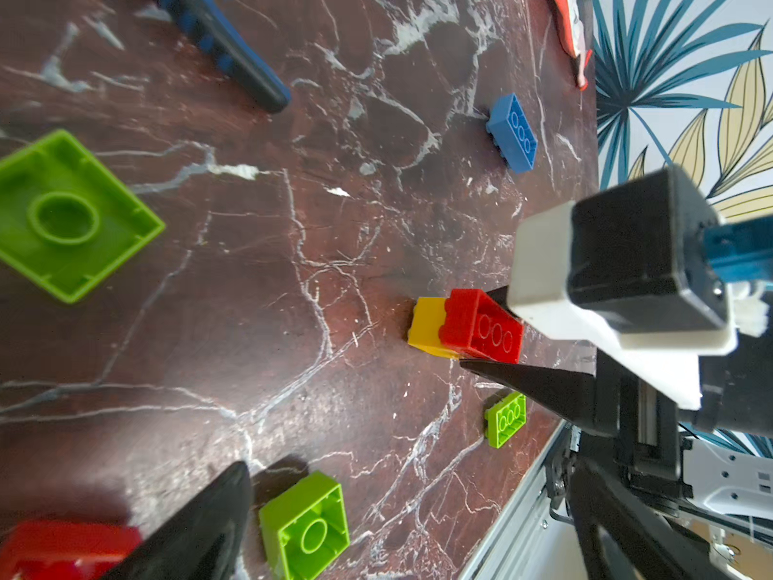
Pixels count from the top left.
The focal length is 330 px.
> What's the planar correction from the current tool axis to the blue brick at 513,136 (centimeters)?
Aligning the claw with the blue brick at 513,136 in the gripper frame takes 9.5 cm right and 7.0 cm up.
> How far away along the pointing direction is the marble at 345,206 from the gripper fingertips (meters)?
The axial distance from the jaws to the marble at 345,206 is 0.124 m.
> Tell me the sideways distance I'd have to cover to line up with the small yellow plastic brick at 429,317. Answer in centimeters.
To line the gripper up with the small yellow plastic brick at 429,317, it needs to move 1.2 cm right.
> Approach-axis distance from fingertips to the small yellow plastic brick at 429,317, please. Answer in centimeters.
The approach depth from the fingertips to the small yellow plastic brick at 429,317 is about 12.1 cm.
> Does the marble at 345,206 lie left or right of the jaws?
Horizontally, the marble at 345,206 is offset from the gripper to the left.
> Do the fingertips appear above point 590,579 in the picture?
Yes.
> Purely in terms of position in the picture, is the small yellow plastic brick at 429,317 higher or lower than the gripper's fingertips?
The small yellow plastic brick at 429,317 is higher in the picture.
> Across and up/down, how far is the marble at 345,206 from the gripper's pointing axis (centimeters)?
The alignment correction needed for the marble at 345,206 in the gripper's frame is 3.7 cm left and 4.3 cm up.
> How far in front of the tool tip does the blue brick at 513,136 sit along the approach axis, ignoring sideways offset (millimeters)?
Only counting the approach direction, the blue brick at 513,136 is forward of the fingertip plane by 266 mm.
